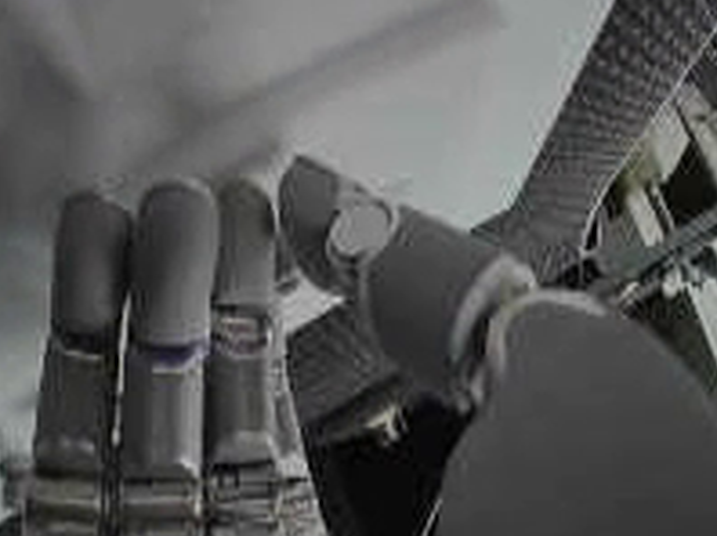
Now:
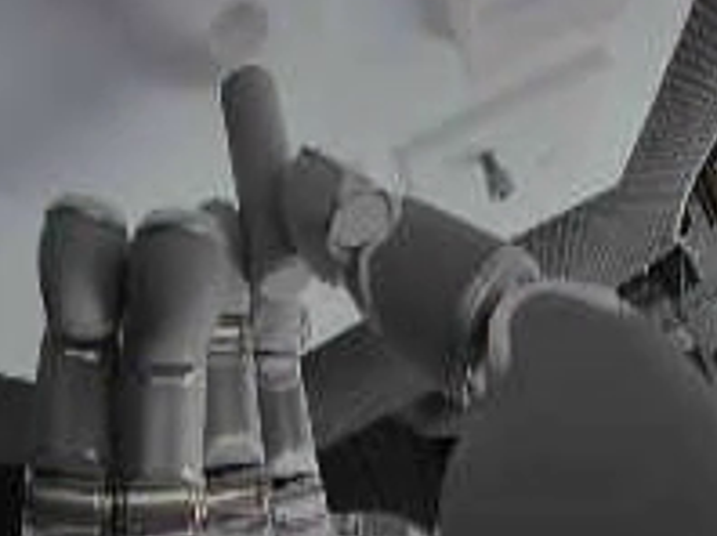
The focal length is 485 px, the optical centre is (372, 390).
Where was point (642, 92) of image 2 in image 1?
[555, 82]
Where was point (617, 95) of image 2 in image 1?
[513, 88]
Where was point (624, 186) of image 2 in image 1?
[520, 208]
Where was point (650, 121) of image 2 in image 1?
[561, 124]
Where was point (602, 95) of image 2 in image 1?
[487, 88]
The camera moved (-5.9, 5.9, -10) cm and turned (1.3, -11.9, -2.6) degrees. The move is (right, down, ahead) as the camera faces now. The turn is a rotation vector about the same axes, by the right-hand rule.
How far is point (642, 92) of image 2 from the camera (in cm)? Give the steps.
In image 1: (555, 82)
Lens distortion: too large to triangulate
Depth ≈ 24.0 cm
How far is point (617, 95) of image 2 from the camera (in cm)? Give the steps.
In image 1: (513, 88)
Lens distortion: too large to triangulate
Depth ≈ 23.3 cm
